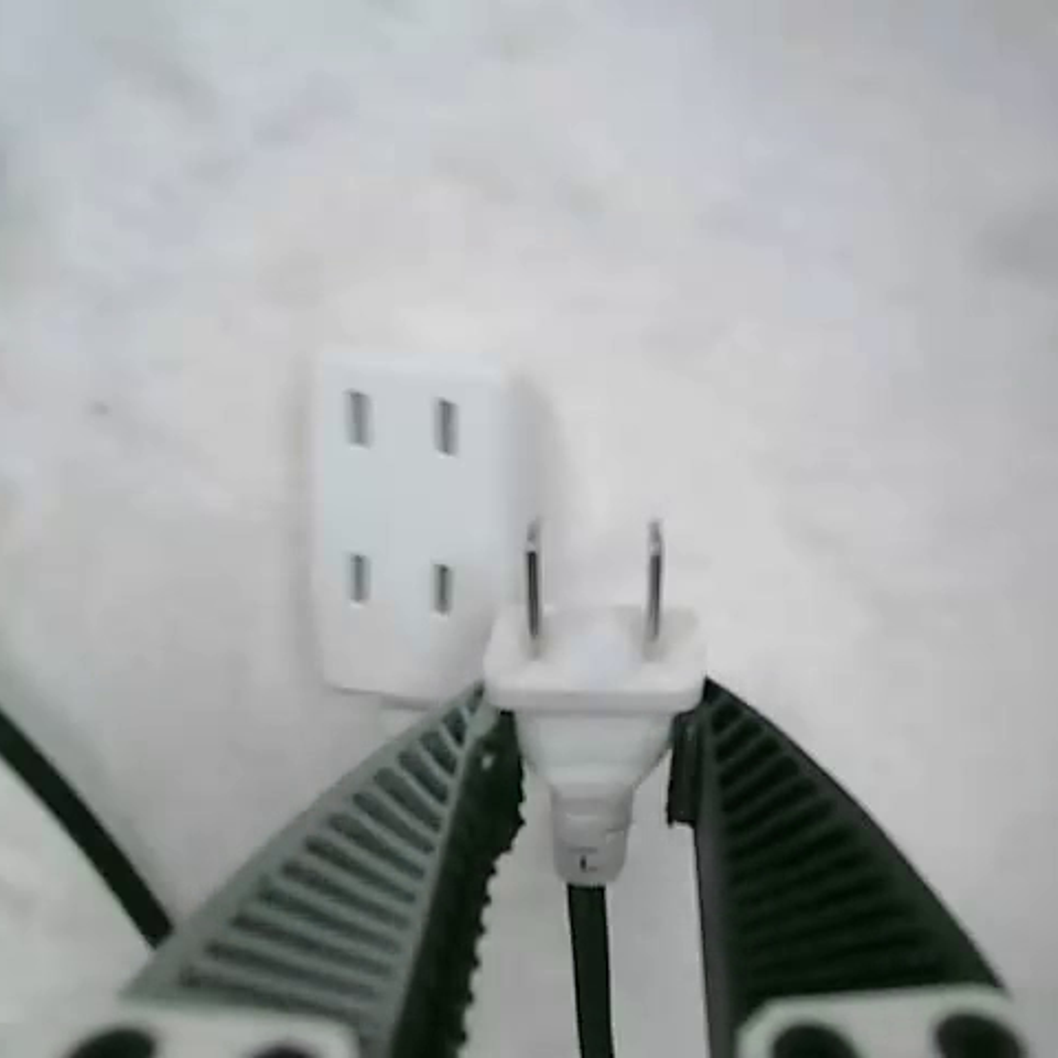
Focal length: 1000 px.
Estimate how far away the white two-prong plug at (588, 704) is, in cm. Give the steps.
Physical size ≈ 2.4 cm
Edges: (497, 706), (695, 703)
Size in the image = sqrt((695 - 497)^2 + (706 - 703)^2) = 198 px
Distance from the camera = focal length * physical size / size in the image = 1000 * 2.4 / 198 = 12.1 cm
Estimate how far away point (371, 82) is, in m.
0.136
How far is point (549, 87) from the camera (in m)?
0.134
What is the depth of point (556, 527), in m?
0.154
